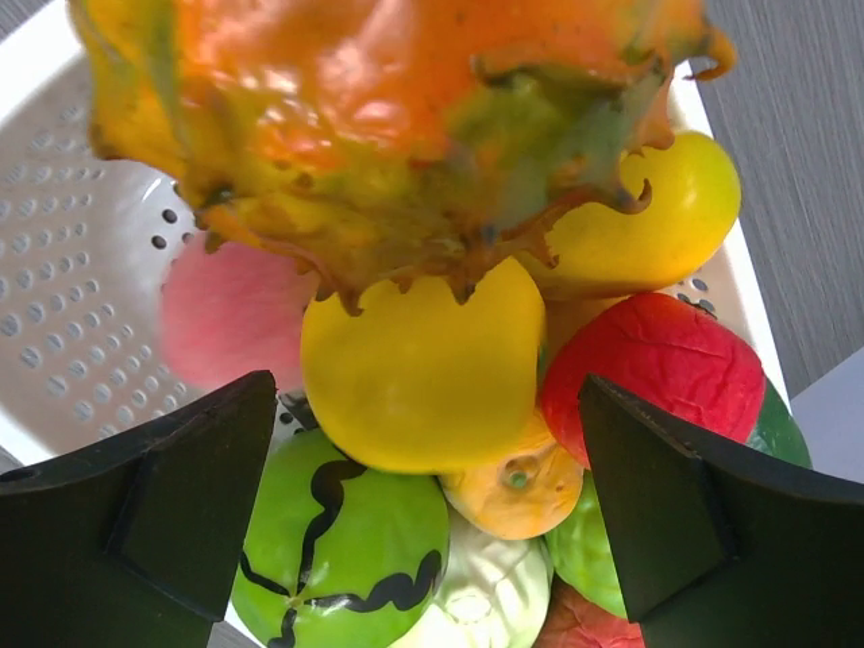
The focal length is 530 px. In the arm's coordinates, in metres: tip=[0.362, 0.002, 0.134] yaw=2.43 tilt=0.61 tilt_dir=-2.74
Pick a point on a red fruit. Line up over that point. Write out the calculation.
Red fruit: pixel (655, 344)
Where the gripper would land: (422, 384)
Error right in the picture ≈ 0.067 m
Error up in the picture ≈ 0.009 m
Picture right, in the arm's axes = (cos(yaw), sin(yaw)) = (cos(2.43), sin(2.43)) = (-0.757, 0.653)
Picture up, in the arm's axes = (-sin(yaw), cos(yaw)) = (-0.653, -0.757)
Move = error right · picture right + error up · picture up = 0.067 · (-0.757, 0.653) + 0.009 · (-0.653, -0.757) = (-0.057, 0.037) m
Goal = tip + move = (0.362, 0.002) + (-0.057, 0.037) = (0.305, 0.039) m
Distance to move = √((-0.057)² + 0.037²) = 0.068 m
Already lined up (within 0.02 m)? 0.068 ≥ 0.02, so no
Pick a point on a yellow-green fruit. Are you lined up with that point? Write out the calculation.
Yellow-green fruit: pixel (613, 255)
Where the gripper would land: (422, 384)
Error right in the picture ≈ 0.063 m
Error up in the picture ≈ 0.033 m
Picture right, in the arm's axes = (cos(yaw), sin(yaw)) = (cos(2.43), sin(2.43)) = (-0.757, 0.653)
Picture up, in the arm's axes = (-sin(yaw), cos(yaw)) = (-0.653, -0.757)
Move = error right · picture right + error up · picture up = 0.063 · (-0.757, 0.653) + 0.033 · (-0.653, -0.757) = (-0.069, 0.016) m
Goal = tip + move = (0.362, 0.002) + (-0.069, 0.016) = (0.293, 0.018) m
Distance to move = √((-0.069)² + 0.016²) = 0.071 m
Lined up (within 0.02 m)? 0.071 ≥ 0.02, so no
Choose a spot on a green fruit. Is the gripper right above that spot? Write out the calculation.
Green fruit: pixel (343, 559)
Where the gripper would land: (422, 384)
Error right in the picture ≈ -0.026 m
Error up in the picture ≈ -0.056 m
Picture right, in the arm's axes = (cos(yaw), sin(yaw)) = (cos(2.43), sin(2.43)) = (-0.757, 0.653)
Picture up, in the arm's axes = (-sin(yaw), cos(yaw)) = (-0.653, -0.757)
Move = error right · picture right + error up · picture up = -0.026 · (-0.757, 0.653) + (-0.056) · (-0.653, -0.757) = (0.056, 0.025) m
Goal = tip + move = (0.362, 0.002) + (0.056, 0.025) = (0.418, 0.027) m
Distance to move = √(0.056² + 0.025²) = 0.061 m
Lined up (within 0.02 m)? 0.061 ≥ 0.02, so no
